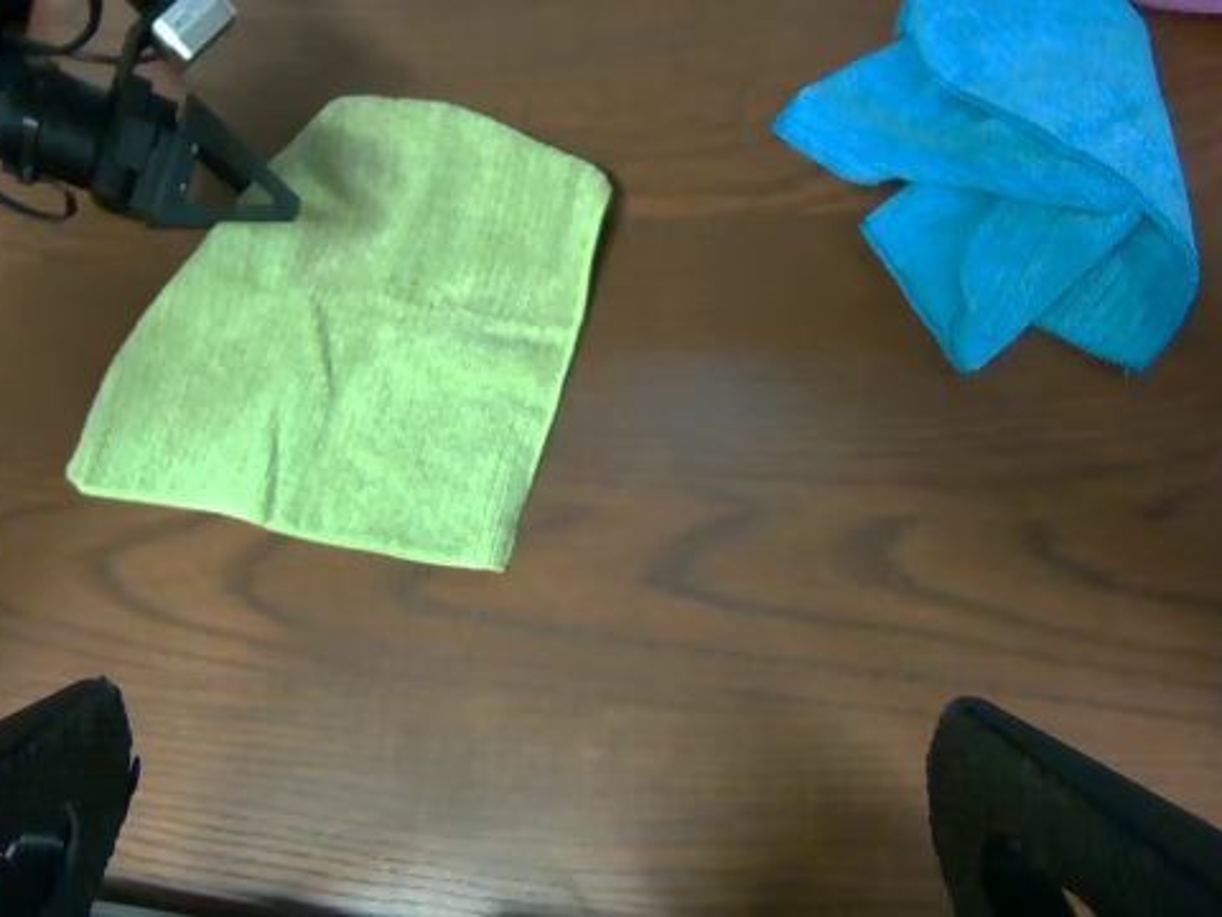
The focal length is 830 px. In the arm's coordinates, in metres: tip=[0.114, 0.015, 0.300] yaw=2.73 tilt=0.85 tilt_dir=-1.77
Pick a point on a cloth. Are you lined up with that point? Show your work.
Cloth: pixel (324, 406)
Going straight down, the gripper lands at: (690, 792)
Gap right in the picture ≈ -0.194 m
Gap up in the picture ≈ 0.209 m
Picture right, in the arm's axes = (cos(yaw), sin(yaw)) = (cos(2.73), sin(2.73)) = (-0.916, 0.400)
Picture up, in the arm's axes = (-sin(yaw), cos(yaw)) = (-0.400, -0.916)
Move = gap right * picture right + gap up * picture up = -0.194 * (-0.916, 0.400) + 0.209 * (-0.400, -0.916) = (0.094, -0.269) m
Target = tip + move = (0.114, 0.015) + (0.094, -0.269) = (0.208, -0.254) m
Length of the move = sqrt(0.094^2 + (-0.269)^2) = 0.285 m
Lined up (within 0.02 m)? 0.285 >= 0.02, so no
